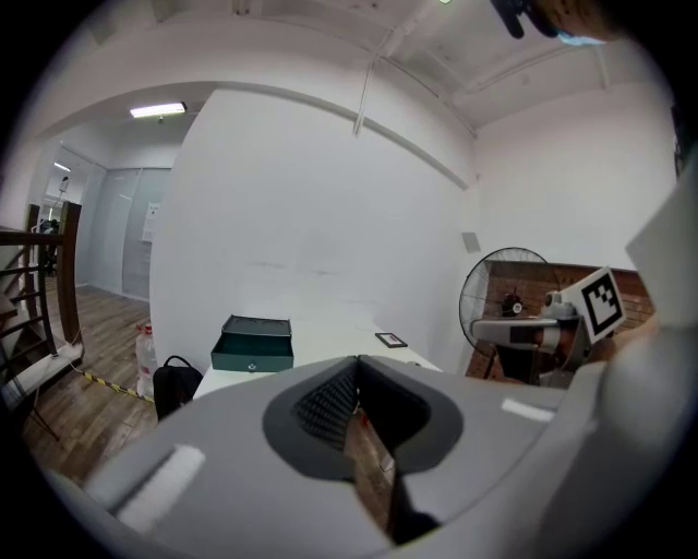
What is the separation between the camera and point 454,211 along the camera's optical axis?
1292mm

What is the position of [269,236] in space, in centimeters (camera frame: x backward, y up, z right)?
(-77.0, 21.8, -40.8)

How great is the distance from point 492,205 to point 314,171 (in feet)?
5.202

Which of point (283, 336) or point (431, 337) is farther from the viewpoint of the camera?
point (431, 337)

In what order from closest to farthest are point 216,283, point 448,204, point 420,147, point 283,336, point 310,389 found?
point 310,389
point 283,336
point 216,283
point 420,147
point 448,204

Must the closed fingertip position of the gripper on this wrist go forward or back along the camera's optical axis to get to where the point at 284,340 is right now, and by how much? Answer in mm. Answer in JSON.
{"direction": "forward", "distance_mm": 417}

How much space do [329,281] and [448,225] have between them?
113.9cm

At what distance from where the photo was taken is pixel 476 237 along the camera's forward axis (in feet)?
4.156

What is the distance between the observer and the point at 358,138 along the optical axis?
0.873 m

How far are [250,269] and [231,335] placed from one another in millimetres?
401

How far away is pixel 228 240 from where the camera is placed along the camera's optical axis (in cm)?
69.2

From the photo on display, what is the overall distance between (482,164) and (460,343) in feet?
6.475

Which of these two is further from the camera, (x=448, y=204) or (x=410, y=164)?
(x=448, y=204)

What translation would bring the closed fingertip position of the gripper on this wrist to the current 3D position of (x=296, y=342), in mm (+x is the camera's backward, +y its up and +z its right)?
(-538, -211, -237)

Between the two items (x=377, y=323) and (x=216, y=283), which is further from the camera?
(x=377, y=323)

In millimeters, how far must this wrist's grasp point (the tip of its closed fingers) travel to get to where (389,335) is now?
805

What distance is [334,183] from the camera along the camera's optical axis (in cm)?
86.0

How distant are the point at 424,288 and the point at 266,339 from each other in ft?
3.736

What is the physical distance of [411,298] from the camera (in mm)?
1184

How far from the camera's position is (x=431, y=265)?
1.231 m

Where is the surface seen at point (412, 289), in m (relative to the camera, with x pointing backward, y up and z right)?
(-1.179, -0.078, 0.462)

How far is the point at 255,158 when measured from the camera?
0.677 m

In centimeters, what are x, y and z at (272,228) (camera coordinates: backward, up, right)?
(-76.9, 25.7, -39.8)

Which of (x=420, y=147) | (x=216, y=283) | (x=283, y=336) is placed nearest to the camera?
(x=283, y=336)

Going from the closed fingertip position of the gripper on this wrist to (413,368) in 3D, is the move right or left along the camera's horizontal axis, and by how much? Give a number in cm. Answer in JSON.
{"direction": "right", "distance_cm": 2.8}

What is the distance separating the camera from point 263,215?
0.742 m

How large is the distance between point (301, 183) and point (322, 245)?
1.160ft
